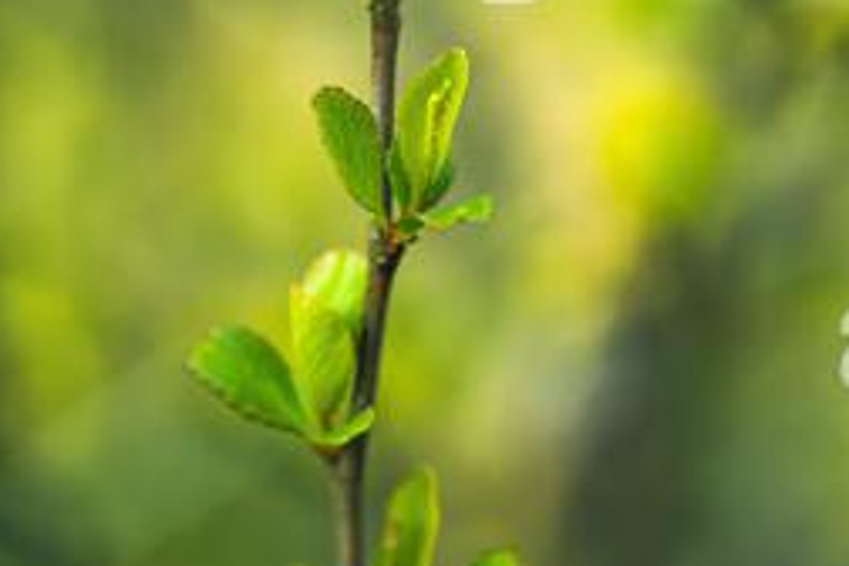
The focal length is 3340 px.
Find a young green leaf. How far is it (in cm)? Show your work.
Position in the image: (429, 129)
Endpoints: (409, 213), (446, 52)
Size in the image = √((446 - 409)² + (213 - 52)²) = 165 px
True size ≈ 1.8 cm
Depth = focal length × true size / size in the image = 3340 × 1.8 / 165 = 36.4 cm
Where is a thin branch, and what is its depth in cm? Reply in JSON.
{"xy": [379, 8], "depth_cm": 35.5}
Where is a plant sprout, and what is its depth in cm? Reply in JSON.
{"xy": [426, 112], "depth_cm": 36.3}
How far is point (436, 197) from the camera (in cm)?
36.4
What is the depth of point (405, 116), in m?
0.36
